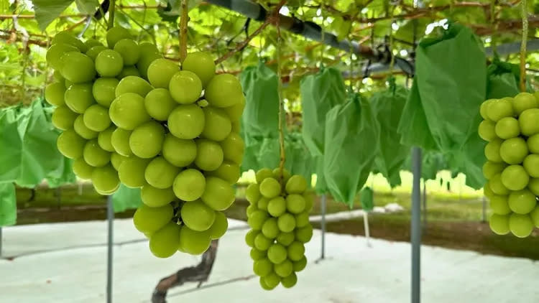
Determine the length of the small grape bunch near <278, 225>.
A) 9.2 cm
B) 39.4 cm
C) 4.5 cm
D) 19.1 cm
D
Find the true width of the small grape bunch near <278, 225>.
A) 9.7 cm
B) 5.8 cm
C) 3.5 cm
A
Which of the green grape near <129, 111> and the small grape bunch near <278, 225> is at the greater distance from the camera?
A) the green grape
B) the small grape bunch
B
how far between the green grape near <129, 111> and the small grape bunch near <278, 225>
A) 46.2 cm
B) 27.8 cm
A
